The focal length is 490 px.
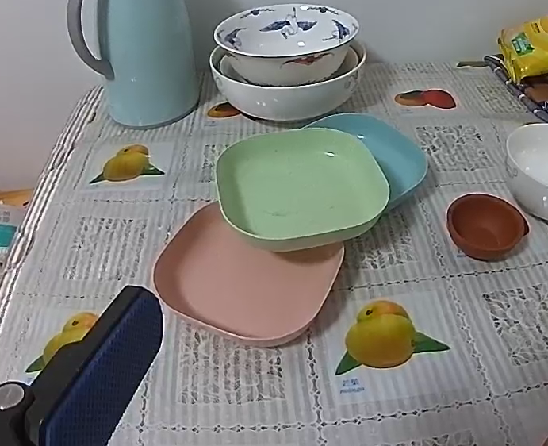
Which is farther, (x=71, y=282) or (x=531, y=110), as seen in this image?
(x=531, y=110)

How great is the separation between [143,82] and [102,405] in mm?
524

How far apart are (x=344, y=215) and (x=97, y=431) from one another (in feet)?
1.113

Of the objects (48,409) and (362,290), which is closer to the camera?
(48,409)

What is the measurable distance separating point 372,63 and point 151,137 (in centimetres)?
35.5

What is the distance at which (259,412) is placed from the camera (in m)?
0.321

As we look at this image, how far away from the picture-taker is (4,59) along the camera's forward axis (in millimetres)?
657

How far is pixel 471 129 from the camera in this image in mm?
532

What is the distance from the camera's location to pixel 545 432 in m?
0.278

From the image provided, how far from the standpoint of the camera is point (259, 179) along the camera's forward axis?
449 millimetres

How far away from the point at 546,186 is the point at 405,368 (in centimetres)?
20.1

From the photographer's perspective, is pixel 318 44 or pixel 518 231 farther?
pixel 318 44

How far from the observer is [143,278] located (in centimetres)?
41.9

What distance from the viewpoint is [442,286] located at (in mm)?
386

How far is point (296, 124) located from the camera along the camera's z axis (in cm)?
57.9

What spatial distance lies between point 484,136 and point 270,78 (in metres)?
0.260

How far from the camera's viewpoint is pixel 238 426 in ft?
1.029

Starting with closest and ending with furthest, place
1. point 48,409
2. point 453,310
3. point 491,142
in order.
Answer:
point 48,409
point 453,310
point 491,142

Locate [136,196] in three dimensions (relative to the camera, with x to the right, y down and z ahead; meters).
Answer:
(-0.143, -0.024, 0.490)

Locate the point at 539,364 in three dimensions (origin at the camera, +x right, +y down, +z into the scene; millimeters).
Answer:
(192, 114, 317)

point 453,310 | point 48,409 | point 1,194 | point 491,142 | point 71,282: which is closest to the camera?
point 48,409

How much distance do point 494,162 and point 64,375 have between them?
511mm

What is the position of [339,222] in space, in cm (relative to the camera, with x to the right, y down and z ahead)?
(5.4, 0.0, 40.3)
